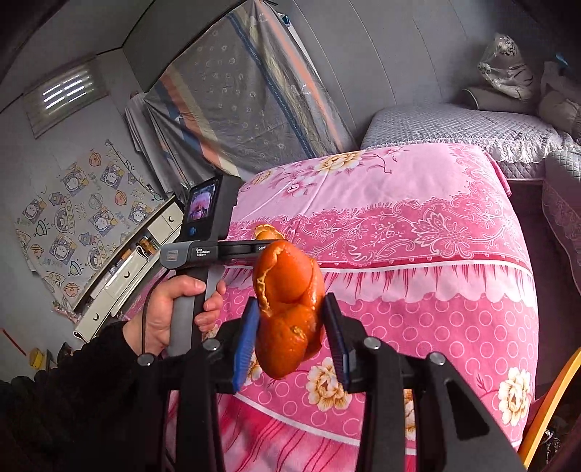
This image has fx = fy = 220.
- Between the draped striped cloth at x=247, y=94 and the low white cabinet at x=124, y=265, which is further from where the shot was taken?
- The low white cabinet
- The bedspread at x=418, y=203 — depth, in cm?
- Approx. 28.3 centimetres
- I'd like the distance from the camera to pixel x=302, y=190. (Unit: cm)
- Approx. 48.7 centimetres
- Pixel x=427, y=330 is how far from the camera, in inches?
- Approx. 6.2 inches
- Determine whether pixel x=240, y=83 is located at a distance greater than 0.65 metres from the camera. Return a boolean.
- True
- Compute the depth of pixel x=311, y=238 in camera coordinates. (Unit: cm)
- Approx. 34.3 centimetres
